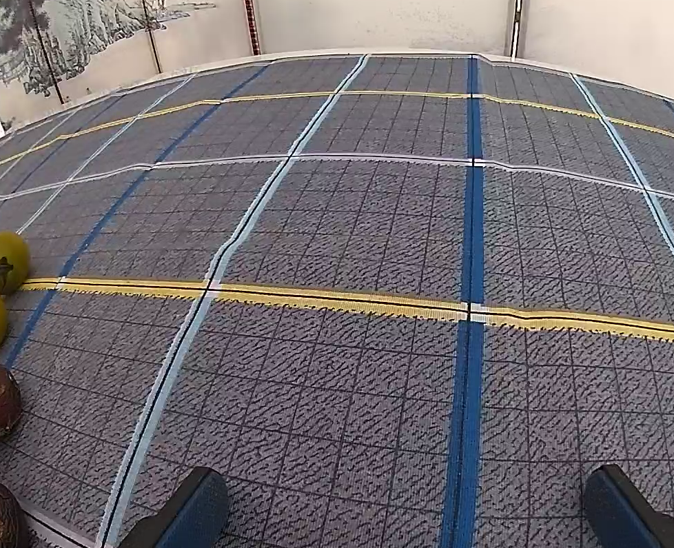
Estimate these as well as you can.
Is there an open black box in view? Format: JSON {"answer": false}
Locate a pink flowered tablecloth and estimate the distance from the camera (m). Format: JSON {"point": null, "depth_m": null}
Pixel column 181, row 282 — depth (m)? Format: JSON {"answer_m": 0.182}
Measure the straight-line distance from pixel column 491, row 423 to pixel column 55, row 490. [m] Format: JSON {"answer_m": 0.157}
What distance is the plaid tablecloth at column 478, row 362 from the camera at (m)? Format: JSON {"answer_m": 0.132}
